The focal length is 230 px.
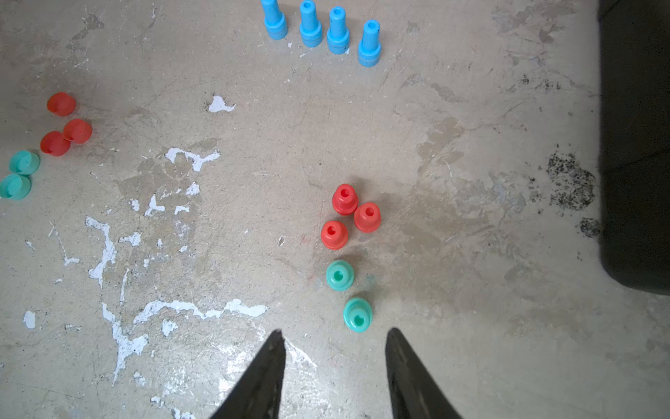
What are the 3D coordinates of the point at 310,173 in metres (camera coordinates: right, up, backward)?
(-0.025, 0.036, -0.252)

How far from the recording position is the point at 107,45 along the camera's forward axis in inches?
11.90

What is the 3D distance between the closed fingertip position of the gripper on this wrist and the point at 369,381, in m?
0.147

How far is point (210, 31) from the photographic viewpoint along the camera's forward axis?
0.301 meters

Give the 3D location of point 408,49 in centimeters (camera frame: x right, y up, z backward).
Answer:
(9.0, 17.9, -28.3)

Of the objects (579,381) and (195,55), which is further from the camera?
(195,55)

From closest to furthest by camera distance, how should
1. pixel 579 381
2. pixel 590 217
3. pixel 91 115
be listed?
pixel 579 381, pixel 590 217, pixel 91 115

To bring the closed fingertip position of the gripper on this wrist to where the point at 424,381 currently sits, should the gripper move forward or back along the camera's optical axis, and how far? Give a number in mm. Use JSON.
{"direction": "back", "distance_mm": 27}

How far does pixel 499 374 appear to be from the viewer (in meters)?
0.204

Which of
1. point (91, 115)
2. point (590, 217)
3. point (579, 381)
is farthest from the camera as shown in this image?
point (91, 115)

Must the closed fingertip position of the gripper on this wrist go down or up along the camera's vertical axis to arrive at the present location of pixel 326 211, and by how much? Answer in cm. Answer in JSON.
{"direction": "up", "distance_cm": 4.8}

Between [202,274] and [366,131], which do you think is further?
[366,131]

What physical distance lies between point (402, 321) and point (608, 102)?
0.301 m

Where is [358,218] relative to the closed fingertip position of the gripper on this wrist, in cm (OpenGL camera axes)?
(2.2, 4.3, -11.2)

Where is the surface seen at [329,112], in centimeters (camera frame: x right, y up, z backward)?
(-0.4, 10.1, -26.8)

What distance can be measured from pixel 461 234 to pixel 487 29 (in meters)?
0.239

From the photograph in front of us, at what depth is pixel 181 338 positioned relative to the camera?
0.221 m

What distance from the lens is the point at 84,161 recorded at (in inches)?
10.49

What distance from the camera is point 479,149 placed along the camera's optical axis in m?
0.250

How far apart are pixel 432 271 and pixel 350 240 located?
3.27 inches

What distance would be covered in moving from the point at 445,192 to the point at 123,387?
350mm

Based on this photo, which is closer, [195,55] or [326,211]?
[326,211]

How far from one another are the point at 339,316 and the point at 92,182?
0.300m

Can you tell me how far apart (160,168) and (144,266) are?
3.90 inches

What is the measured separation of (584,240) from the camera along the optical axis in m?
0.226

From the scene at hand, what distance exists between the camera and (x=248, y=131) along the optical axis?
0.875 feet

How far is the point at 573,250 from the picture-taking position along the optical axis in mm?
224
